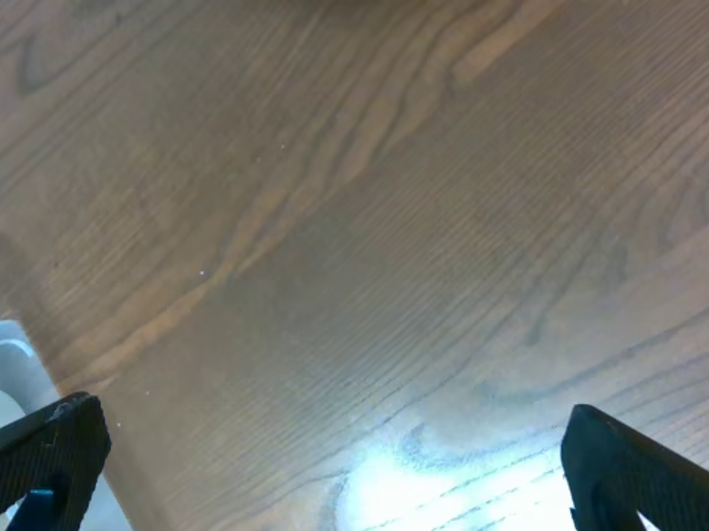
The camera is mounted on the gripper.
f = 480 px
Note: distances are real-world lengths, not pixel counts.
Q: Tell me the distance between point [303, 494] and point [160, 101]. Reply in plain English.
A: That's roughly 345 millimeters.
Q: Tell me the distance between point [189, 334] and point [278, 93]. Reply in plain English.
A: That's roughly 209 millimeters.
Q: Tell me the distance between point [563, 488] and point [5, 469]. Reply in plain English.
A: That's roughly 378 millimeters.
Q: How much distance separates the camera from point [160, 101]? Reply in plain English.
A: Its depth is about 386 millimeters.
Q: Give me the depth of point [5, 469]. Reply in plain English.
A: Looks like 68 millimeters.
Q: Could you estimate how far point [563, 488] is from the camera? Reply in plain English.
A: The depth is 357 millimeters.
